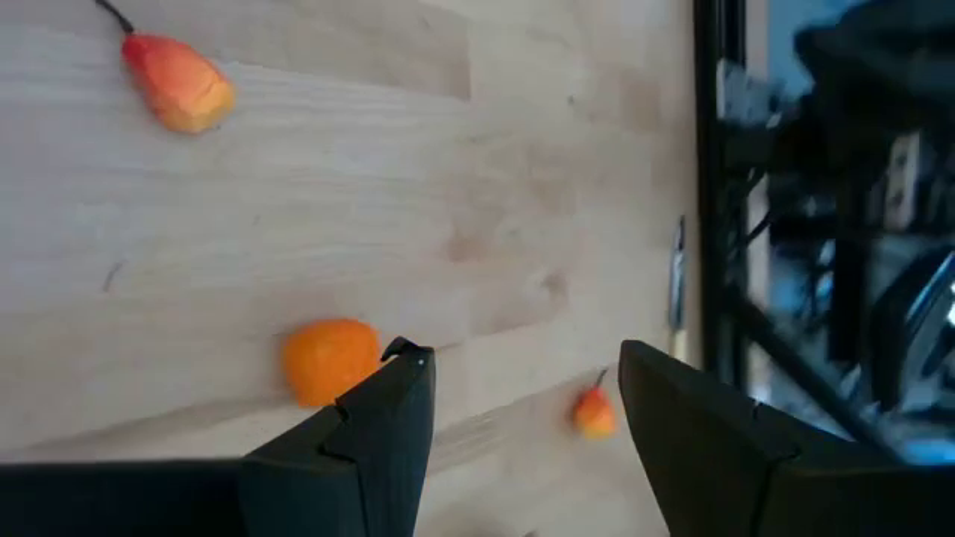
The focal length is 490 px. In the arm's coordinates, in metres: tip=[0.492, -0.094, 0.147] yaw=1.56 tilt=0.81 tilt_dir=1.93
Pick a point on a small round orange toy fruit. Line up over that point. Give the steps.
Small round orange toy fruit: at (332, 360)
Going straight down, the gripper lands at: (274, 297)
Offset right in the picture ≈ 0.011 m
Offset up in the picture ≈ -0.025 m
Picture right, in the arm's axes = (cos(yaw), sin(yaw)) = (cos(1.56), sin(1.56)) = (0.011, 1.000)
Picture up, in the arm's axes = (-sin(yaw), cos(yaw)) = (-1.000, 0.011)
Move = offset right · picture right + offset up · picture up = 0.011 · (0.011, 1.000) + (-0.025) · (-1.000, 0.011) = (0.025, 0.011) m
Goal = tip + move = (0.492, -0.094) + (0.025, 0.011) = (0.517, -0.083) m
Distance to move = √(0.025² + 0.011²) = 0.027 m
Already lined up (within 0.02 m)? 0.027 ≥ 0.02, so no
